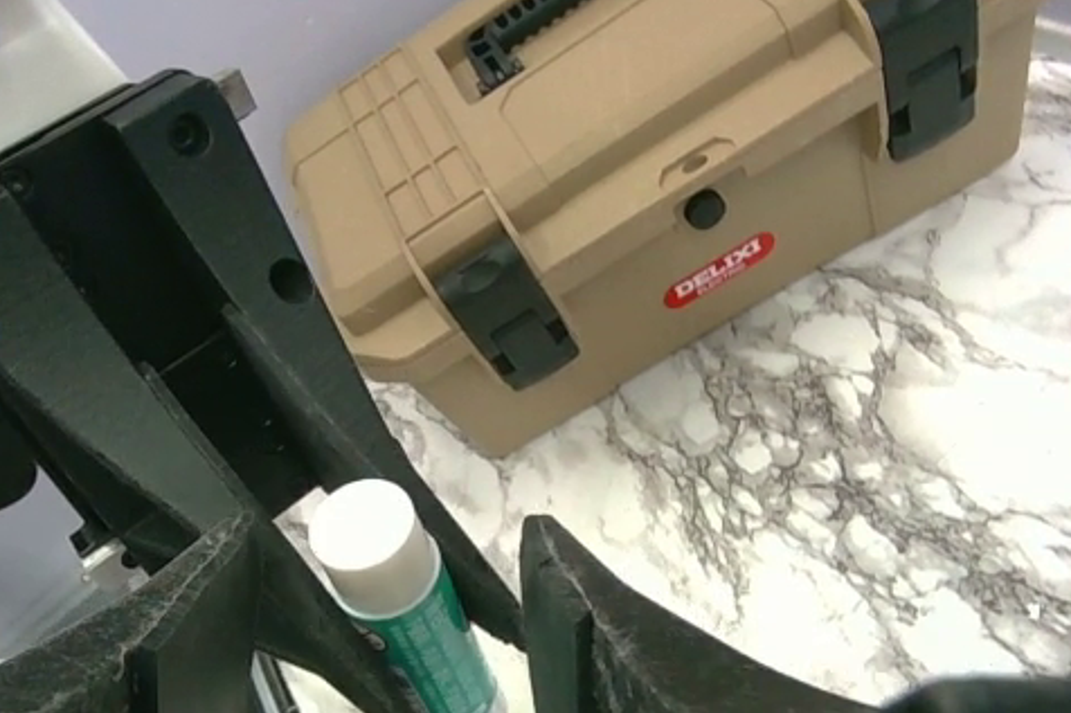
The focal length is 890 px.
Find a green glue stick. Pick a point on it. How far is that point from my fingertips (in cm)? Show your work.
Where the fingertips would meet: pixel (388, 533), depth ≈ 14.9 cm
Green glue stick: pixel (374, 547), depth ≈ 13.7 cm
Ahead = object depth − fingertip depth = 13.7 − 14.9 = -1.2 cm
Right of the fingertips ≈ -0.2 cm
Down from the fingertips ≈ 0.1 cm
Straight-line distance = √(ahead² + right² + down²) = √((-1.2)² + (-0.2)² + 0.1²) = 1.2 cm
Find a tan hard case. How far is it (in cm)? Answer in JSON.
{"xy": [599, 158], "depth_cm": 48.1}
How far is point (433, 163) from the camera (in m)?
0.52
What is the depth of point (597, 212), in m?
0.49
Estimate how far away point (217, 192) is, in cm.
16.6
